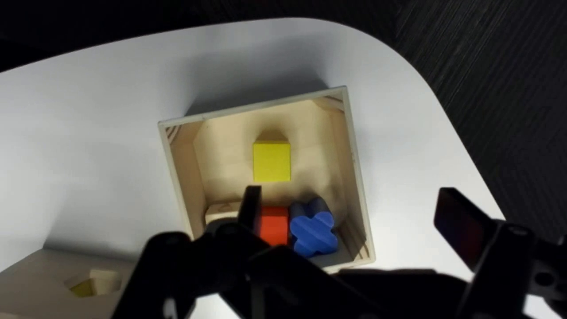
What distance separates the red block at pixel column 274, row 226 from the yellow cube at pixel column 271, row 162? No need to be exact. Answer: Roughly 5 centimetres.
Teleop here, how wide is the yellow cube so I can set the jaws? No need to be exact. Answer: Roughly 3 centimetres.
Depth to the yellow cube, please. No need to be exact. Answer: Roughly 26 centimetres.
